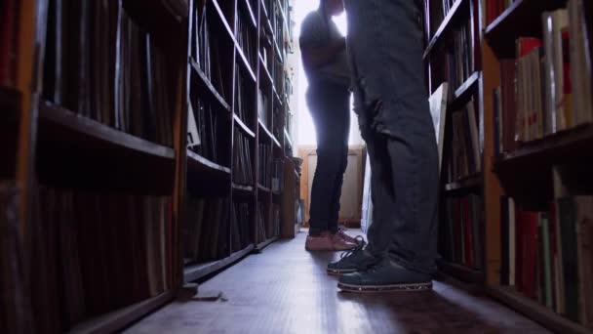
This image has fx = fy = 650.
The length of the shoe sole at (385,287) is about 0.31 meters.
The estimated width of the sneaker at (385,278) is 0.11 meters.
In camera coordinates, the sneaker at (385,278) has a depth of 2.11 meters.
